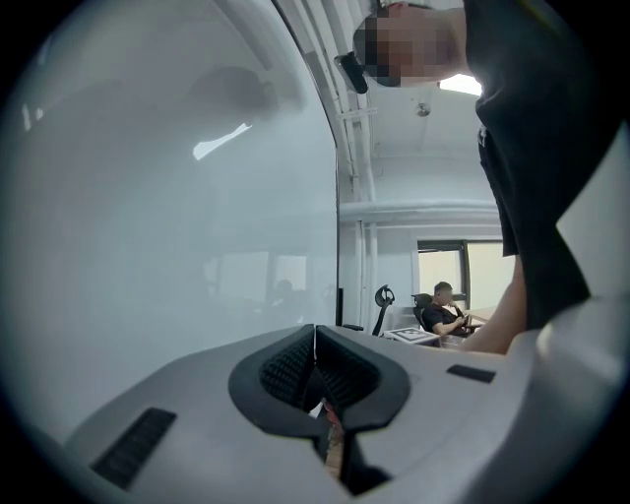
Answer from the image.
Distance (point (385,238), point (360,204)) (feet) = 2
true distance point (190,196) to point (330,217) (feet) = 1
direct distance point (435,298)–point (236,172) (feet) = 6
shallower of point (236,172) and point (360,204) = point (236,172)
